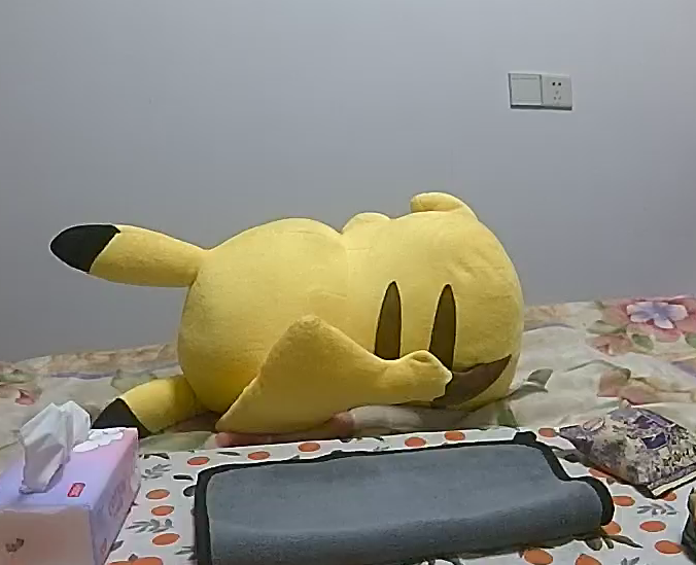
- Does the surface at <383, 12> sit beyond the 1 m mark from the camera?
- yes
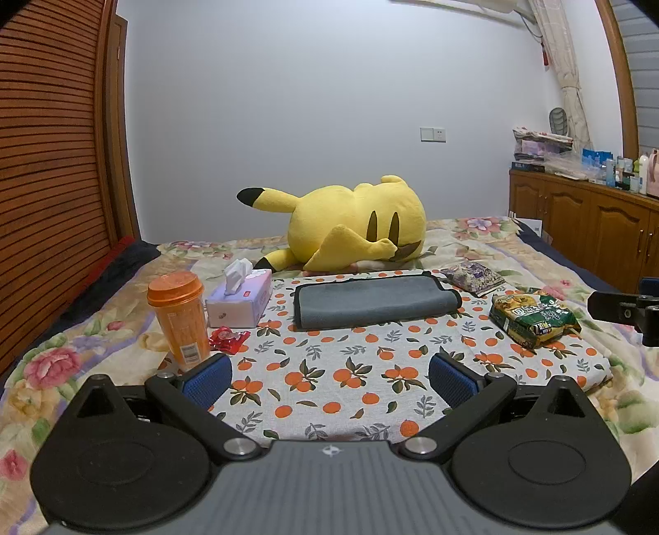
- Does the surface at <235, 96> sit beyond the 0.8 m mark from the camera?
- yes
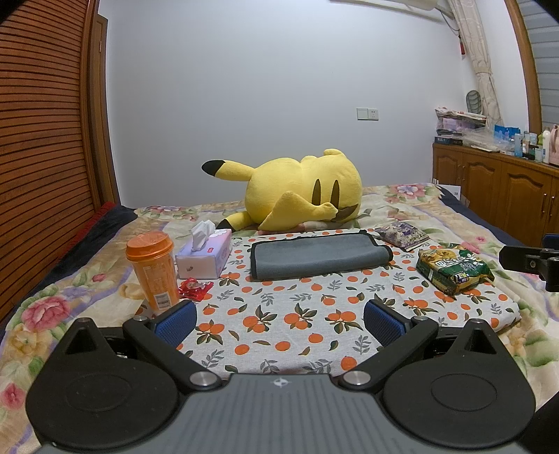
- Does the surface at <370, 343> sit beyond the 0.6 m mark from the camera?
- no
